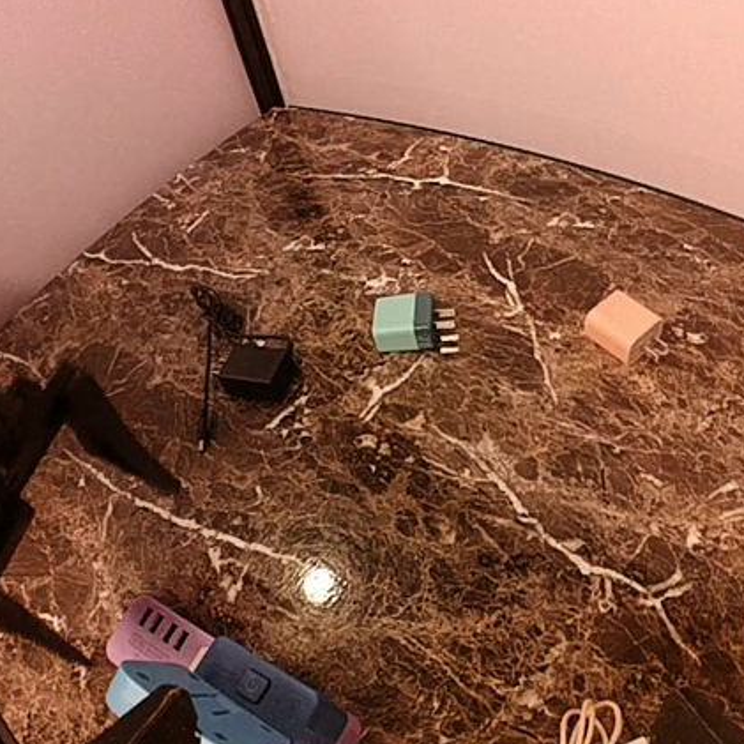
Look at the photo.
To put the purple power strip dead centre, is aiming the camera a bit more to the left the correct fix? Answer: yes
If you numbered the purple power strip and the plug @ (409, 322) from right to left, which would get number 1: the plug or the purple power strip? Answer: the plug
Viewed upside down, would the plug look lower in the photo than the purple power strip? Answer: yes
